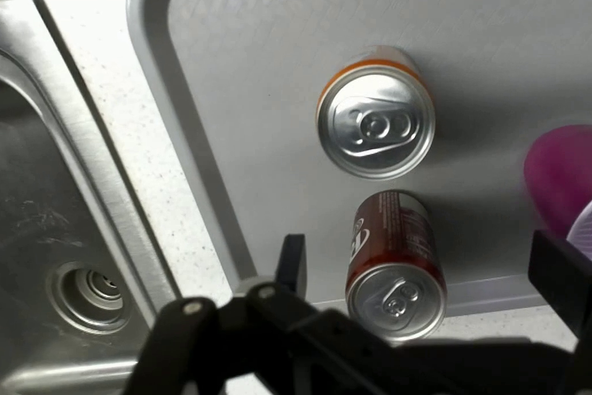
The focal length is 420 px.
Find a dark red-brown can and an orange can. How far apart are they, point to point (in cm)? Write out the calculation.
Dark red-brown can: pixel (392, 247), depth ≈ 23.1 cm
Orange can: pixel (376, 120), depth ≈ 18.9 cm
Difference across the image ≈ 6.3 cm
Depth difference = 23.1 − 18.9 = 4.2 cm
Distance = √(difference across the image² + depth difference²) = √(6.3² + 4.2²) = 7.6 cm
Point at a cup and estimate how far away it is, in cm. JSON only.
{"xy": [588, 178], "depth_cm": 19.8}
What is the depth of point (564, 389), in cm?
7.1
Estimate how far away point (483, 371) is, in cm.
8.5
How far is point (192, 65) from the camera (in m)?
0.288
